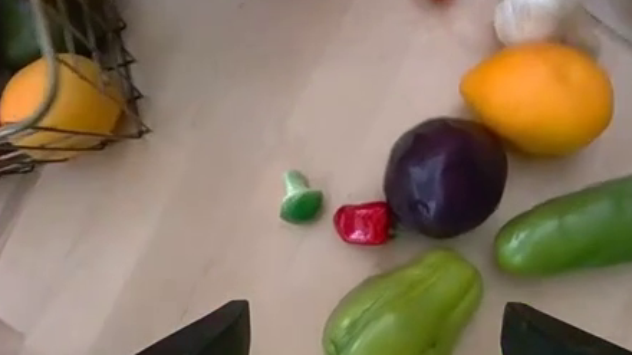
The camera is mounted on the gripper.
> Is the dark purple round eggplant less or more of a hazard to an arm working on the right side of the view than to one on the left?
More.
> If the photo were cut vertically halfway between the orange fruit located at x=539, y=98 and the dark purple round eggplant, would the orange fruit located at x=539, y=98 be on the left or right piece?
Right.
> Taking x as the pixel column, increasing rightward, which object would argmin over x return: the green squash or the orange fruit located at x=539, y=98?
The green squash.
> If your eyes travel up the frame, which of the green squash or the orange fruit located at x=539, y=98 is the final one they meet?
The orange fruit.
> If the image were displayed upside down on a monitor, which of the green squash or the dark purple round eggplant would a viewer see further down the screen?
The dark purple round eggplant.
